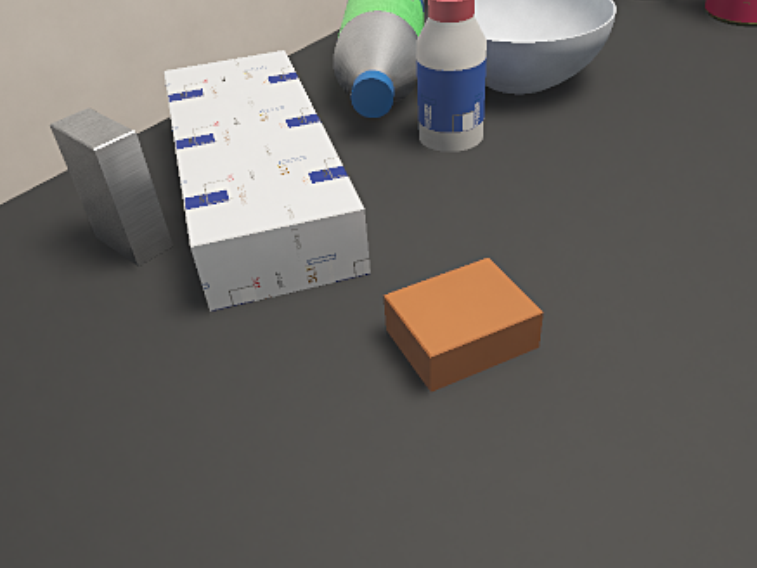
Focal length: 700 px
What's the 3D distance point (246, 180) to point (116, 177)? ~7 cm
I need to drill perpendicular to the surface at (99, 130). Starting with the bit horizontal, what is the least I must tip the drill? ~90 degrees
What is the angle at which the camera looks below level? ~40 degrees
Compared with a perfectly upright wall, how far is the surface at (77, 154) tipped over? ~0 degrees
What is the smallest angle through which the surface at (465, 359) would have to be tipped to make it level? ~90 degrees
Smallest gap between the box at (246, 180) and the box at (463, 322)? ~5 cm
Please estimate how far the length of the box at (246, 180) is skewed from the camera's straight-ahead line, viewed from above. ~13 degrees
